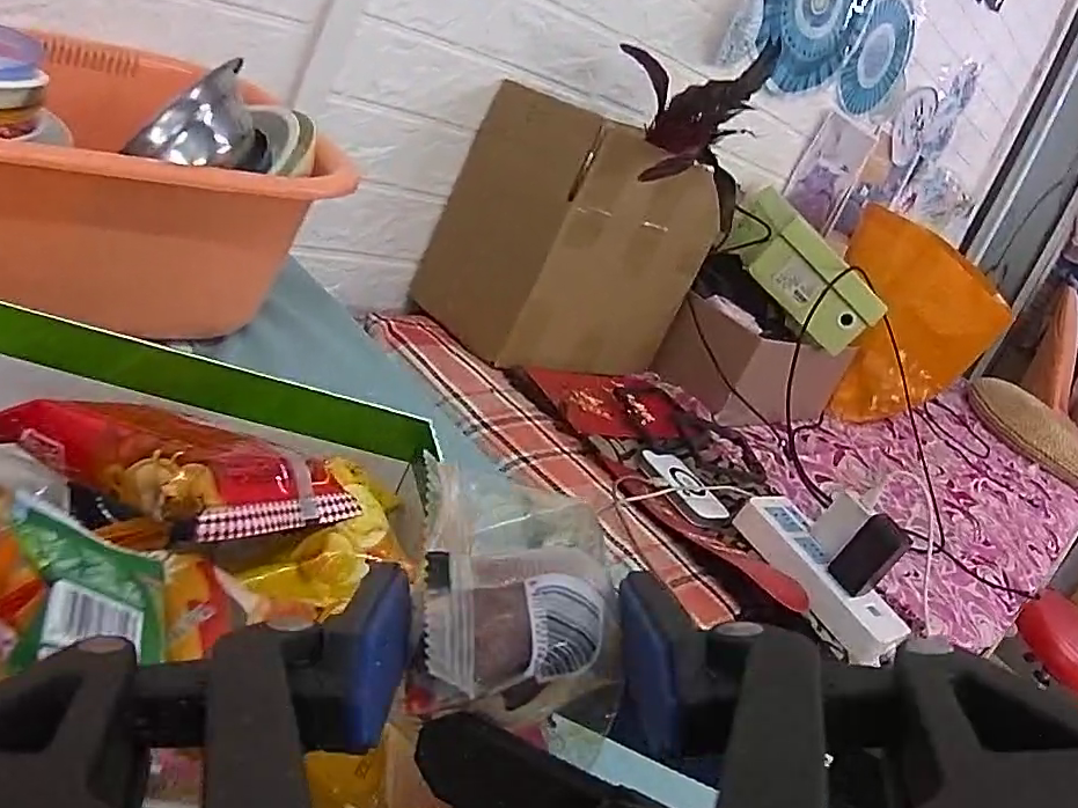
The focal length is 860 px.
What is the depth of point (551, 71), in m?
0.841
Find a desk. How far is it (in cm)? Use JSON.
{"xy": [332, 336], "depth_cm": 56.0}
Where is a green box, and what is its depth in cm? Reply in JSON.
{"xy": [124, 359], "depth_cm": 32.4}
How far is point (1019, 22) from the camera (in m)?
1.482
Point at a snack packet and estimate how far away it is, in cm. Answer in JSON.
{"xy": [518, 614], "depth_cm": 13.7}
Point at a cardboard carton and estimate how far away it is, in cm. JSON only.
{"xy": [564, 243], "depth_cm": 77.3}
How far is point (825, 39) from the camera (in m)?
1.097
